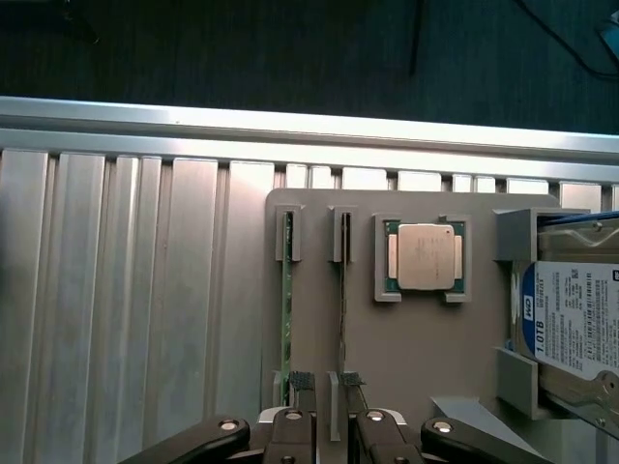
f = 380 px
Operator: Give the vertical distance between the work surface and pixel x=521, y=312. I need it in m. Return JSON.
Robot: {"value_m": 0.028}
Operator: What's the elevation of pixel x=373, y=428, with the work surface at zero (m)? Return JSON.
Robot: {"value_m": 0.166}
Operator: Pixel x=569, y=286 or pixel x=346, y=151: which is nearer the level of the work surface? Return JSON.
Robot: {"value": "pixel x=346, y=151"}
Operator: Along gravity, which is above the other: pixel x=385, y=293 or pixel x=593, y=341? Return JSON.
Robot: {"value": "pixel x=593, y=341"}
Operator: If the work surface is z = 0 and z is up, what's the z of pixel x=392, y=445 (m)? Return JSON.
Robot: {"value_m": 0.175}
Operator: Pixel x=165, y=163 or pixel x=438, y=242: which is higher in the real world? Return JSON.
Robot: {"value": "pixel x=438, y=242"}
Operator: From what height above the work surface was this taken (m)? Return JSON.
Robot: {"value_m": 0.269}
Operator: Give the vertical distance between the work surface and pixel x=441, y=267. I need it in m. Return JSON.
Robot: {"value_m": 0.023}
